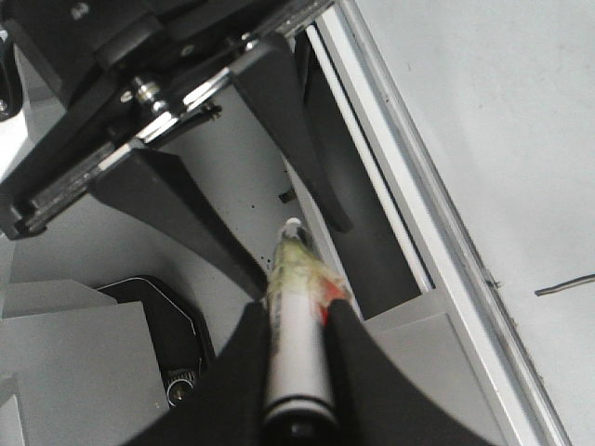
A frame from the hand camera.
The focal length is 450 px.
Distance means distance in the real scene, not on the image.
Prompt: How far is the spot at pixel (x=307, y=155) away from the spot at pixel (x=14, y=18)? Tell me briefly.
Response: approx 4.1 in

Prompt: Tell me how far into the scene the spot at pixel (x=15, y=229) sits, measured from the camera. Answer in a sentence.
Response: I'd estimate 6.0 in.

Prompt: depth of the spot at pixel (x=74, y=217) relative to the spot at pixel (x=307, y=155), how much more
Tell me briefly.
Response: About 40.8 in.

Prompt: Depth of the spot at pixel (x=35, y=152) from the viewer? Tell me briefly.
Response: 6.0 in.

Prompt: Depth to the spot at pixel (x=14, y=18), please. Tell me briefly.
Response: About 5.7 in from the camera.

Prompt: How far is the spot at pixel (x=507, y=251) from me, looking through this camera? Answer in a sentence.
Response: The depth is 10.4 in.

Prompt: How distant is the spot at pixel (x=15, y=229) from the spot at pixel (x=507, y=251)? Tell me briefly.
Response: About 9.5 in, straight-line.

